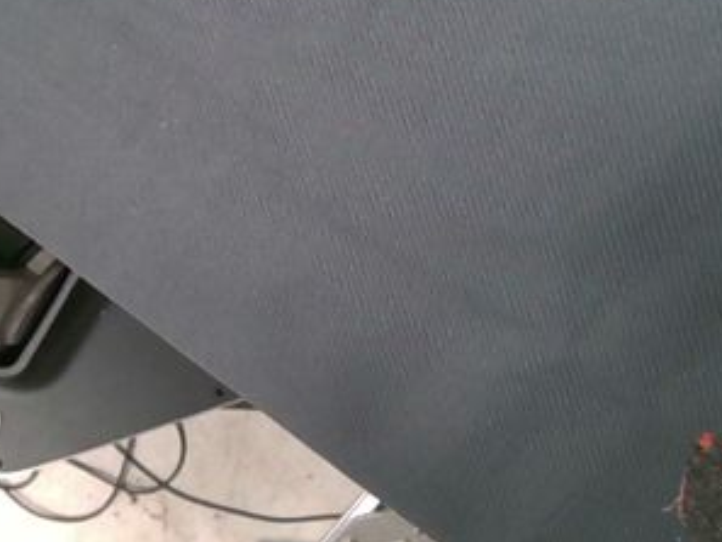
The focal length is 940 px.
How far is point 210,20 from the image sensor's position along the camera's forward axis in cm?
17.3

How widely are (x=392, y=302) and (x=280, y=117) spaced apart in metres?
0.042

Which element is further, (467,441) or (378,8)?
(467,441)

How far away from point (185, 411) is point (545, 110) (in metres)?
0.797

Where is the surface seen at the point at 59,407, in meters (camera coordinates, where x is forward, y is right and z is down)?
(0.936, -0.309, 0.140)

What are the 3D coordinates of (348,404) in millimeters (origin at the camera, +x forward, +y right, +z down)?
(195, -3, 27)

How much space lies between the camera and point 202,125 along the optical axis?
0.180 metres

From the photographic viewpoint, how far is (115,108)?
0.598 feet

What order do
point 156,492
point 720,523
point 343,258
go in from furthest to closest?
point 156,492 > point 343,258 > point 720,523

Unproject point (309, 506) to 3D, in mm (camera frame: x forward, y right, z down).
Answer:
(1389, -77, 346)

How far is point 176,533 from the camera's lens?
1.457m

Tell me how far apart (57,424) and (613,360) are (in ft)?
2.807

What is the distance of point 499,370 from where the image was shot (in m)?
0.187

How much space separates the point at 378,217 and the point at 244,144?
29 mm

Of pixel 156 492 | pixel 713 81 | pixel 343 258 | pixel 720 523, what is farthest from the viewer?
pixel 156 492

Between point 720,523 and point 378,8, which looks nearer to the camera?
point 720,523

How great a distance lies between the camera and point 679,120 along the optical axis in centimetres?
16.6

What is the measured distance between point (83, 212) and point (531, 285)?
9.1cm

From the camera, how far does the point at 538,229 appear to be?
176mm

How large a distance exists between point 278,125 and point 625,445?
0.091 metres

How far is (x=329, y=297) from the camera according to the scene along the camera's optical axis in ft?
0.617

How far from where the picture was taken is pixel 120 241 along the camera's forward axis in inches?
7.56
